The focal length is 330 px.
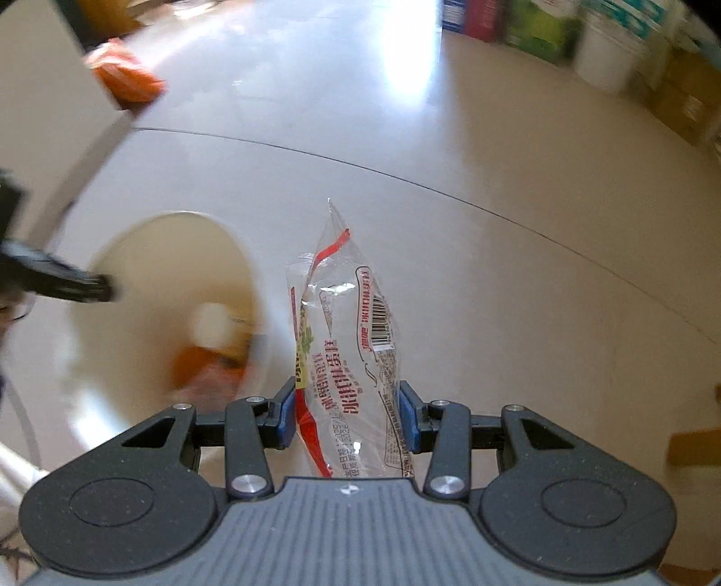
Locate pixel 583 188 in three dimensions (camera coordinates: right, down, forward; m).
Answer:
(0.430, -0.228, 0.486)

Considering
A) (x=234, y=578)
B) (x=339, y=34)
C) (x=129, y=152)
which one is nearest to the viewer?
(x=234, y=578)

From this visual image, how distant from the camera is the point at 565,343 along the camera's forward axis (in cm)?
39.8

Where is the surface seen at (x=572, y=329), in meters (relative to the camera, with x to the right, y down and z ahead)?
(0.313, 0.031, 0.404)

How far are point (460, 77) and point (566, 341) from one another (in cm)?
62.2

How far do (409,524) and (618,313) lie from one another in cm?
54.5

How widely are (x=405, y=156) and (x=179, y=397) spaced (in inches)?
20.13

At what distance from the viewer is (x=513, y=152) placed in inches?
20.27

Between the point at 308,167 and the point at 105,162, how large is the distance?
578mm

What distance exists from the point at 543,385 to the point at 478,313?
0.442 feet

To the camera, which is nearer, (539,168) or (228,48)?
(539,168)

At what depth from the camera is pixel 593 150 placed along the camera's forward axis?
1.709ft

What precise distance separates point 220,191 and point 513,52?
0.91m

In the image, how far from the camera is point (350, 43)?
2.211 ft

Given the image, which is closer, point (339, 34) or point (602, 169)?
point (602, 169)

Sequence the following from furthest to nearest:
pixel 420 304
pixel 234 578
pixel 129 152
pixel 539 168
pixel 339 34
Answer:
pixel 339 34
pixel 129 152
pixel 539 168
pixel 420 304
pixel 234 578

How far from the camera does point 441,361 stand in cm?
40.3

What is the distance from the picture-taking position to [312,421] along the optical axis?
0.385 feet

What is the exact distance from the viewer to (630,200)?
1.560 ft

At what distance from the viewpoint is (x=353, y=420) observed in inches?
4.64

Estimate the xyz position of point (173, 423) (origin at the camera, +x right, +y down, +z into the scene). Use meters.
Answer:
(-0.052, 0.033, 0.079)

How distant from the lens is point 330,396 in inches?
4.67

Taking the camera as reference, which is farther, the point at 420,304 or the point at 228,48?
the point at 228,48
